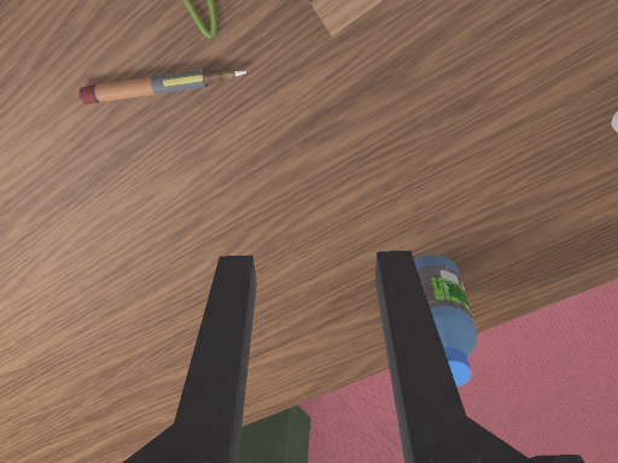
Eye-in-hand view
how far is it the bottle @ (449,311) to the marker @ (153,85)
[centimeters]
27.1 centimetres
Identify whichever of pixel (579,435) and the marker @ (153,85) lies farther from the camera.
pixel (579,435)
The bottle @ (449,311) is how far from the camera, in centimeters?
38.5 centimetres
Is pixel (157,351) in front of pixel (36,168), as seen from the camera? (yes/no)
no
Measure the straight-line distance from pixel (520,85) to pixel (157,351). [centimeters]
42.3 centimetres
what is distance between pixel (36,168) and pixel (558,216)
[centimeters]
42.6 centimetres
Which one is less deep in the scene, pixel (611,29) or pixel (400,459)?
pixel (611,29)
